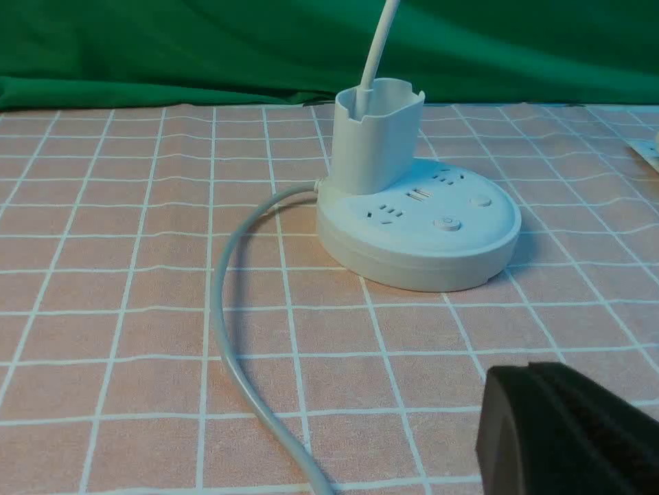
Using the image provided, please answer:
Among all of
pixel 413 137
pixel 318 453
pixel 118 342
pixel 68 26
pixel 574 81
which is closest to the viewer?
pixel 318 453

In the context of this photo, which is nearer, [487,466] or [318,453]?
[487,466]

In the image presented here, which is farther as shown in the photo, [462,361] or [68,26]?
[68,26]

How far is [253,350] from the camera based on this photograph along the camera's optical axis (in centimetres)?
32.8

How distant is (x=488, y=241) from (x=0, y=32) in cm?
49.4

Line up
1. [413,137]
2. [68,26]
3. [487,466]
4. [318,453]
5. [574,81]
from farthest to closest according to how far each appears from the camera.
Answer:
[574,81]
[68,26]
[413,137]
[318,453]
[487,466]

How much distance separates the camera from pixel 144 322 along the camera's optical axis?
339 mm

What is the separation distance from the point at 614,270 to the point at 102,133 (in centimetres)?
41.8

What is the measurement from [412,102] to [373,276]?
0.408 feet

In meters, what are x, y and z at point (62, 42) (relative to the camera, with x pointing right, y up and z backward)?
(-0.254, 0.195, -0.582)

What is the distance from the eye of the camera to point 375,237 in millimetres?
381

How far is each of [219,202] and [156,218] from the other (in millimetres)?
48

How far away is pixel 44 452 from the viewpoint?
0.266 m

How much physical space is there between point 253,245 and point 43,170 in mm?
192

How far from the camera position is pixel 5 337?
1.054 feet

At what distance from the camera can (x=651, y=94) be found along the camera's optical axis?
0.668 meters

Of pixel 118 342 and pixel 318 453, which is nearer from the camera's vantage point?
pixel 318 453

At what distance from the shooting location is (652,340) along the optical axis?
362mm

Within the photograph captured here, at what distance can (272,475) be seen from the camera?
267mm

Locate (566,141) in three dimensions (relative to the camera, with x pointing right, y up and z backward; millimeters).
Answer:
(214, 95, -578)

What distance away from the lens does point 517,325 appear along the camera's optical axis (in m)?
0.363

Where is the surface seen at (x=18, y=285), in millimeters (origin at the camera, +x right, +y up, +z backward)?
(-183, -22, -356)

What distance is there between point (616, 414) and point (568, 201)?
0.415 meters
